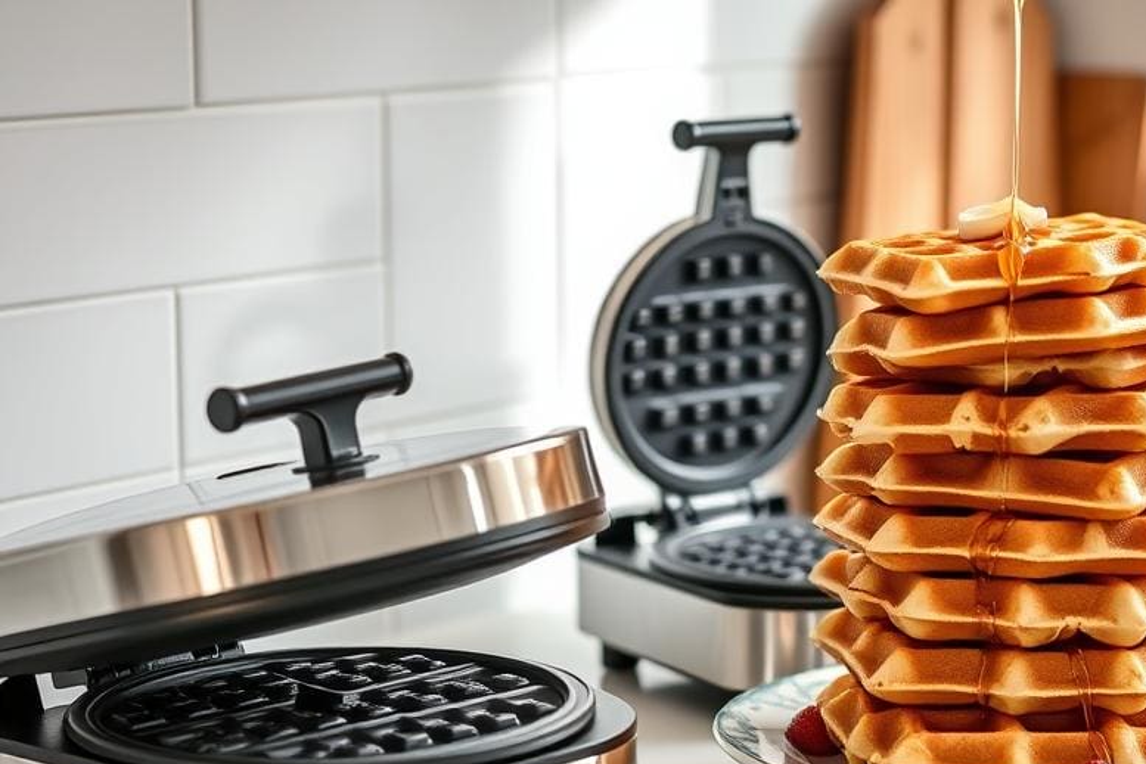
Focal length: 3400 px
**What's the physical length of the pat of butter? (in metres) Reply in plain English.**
Looks like 0.03 meters.

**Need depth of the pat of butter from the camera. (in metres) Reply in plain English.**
Close to 1.30 meters.

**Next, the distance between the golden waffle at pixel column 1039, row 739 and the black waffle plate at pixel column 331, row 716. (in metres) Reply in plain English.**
I'd say 0.27 meters.

